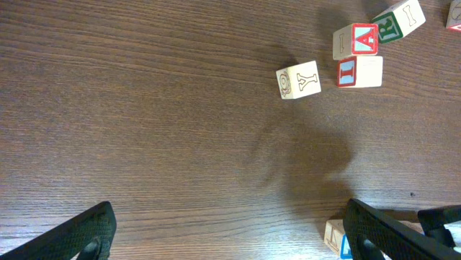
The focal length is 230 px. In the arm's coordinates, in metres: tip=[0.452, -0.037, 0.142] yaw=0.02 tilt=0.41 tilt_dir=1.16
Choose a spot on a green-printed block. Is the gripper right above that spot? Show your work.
Green-printed block: at (391, 33)
Going straight down, the gripper lands at: (203, 150)
Gap right in the picture ≈ 0.196 m
Gap up in the picture ≈ 0.124 m
Picture right, in the arm's axes = (cos(yaw), sin(yaw)) = (cos(0.02), sin(0.02)) = (1.000, 0.020)
Picture up, in the arm's axes = (-sin(yaw), cos(yaw)) = (-0.020, 1.000)
Move = gap right × picture right + gap up × picture up = 0.196 × (1.000, 0.020) + 0.124 × (-0.020, 1.000) = (0.194, 0.128) m
Goal = tip + move = (0.452, -0.037) + (0.194, 0.128) = (0.646, 0.091) m
Distance to move = √(0.194² + 0.128²) = 0.232 m
Lined up (within 0.02 m)? 0.232 ≥ 0.02, so no
